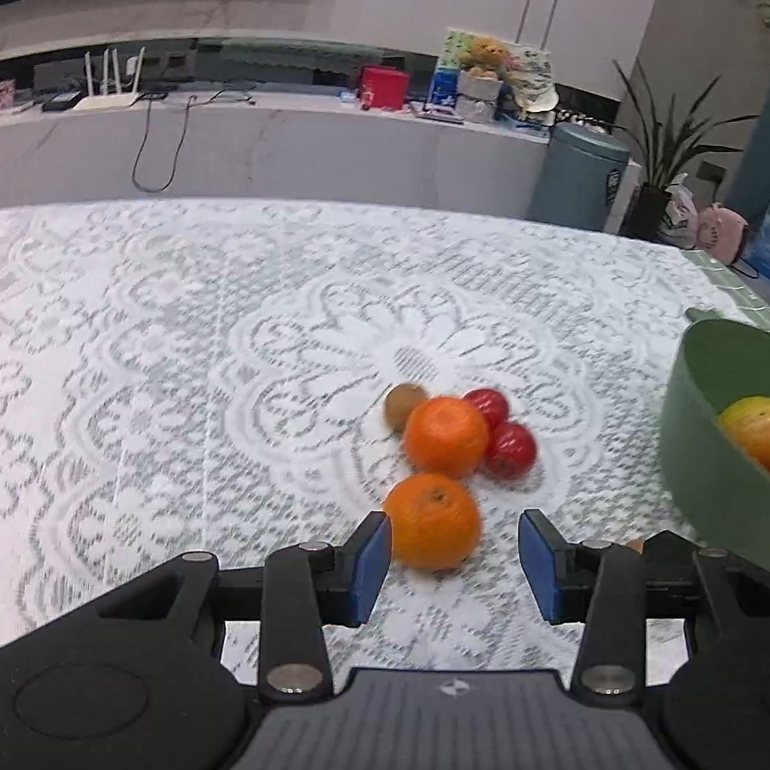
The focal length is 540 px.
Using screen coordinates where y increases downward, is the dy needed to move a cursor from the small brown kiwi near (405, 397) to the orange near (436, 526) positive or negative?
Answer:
positive
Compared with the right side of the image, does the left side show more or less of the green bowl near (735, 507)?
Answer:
less
